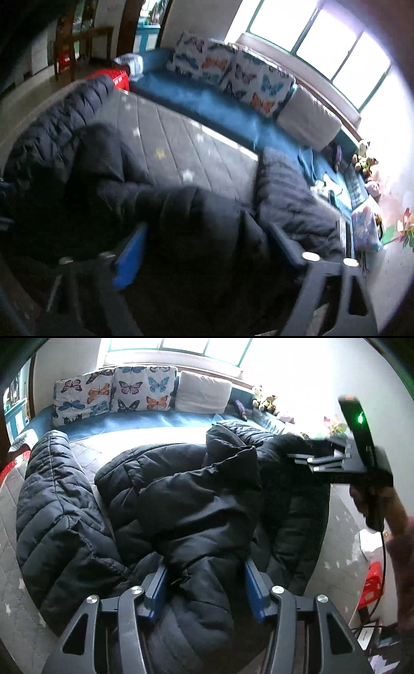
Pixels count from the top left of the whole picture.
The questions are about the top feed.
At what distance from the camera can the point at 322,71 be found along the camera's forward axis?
148.2 centimetres

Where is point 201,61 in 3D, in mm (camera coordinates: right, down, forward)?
(-59, -1157, 1245)

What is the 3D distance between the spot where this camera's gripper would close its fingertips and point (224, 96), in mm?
1395

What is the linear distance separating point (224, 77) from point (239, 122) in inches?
25.24

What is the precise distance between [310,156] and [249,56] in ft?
3.637

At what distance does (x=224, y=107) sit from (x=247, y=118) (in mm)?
206

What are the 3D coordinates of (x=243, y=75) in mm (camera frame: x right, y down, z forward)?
(342, -976, 1246)

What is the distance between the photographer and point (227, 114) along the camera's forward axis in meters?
1.082

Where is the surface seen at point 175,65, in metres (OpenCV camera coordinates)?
(-0.325, -1.153, 1.280)

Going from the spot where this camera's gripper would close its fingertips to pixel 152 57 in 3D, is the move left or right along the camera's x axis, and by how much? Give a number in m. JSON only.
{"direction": "left", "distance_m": 0.490}

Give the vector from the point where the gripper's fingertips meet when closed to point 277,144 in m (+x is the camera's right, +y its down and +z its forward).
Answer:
(0.529, -0.303, 0.972)

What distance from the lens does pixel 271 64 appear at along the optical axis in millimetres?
1148

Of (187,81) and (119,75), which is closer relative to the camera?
(119,75)

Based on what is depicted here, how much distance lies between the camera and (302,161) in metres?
1.067

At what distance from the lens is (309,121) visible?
1.265m

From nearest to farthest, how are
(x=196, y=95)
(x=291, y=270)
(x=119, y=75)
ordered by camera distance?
1. (x=291, y=270)
2. (x=119, y=75)
3. (x=196, y=95)

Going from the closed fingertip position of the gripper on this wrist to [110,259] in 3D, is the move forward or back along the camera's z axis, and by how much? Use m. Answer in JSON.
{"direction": "back", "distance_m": 0.074}

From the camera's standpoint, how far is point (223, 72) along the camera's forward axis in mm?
1291

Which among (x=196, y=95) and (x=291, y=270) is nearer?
(x=291, y=270)

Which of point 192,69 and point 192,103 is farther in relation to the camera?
point 192,69

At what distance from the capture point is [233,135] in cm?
99.0

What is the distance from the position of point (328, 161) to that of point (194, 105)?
4.815 feet

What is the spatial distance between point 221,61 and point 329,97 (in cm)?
169.9

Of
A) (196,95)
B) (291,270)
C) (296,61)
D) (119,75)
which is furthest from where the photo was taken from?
(296,61)

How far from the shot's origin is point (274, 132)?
1203mm

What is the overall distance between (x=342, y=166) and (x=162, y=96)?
197.3 cm

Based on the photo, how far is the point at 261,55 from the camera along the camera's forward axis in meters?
1.592
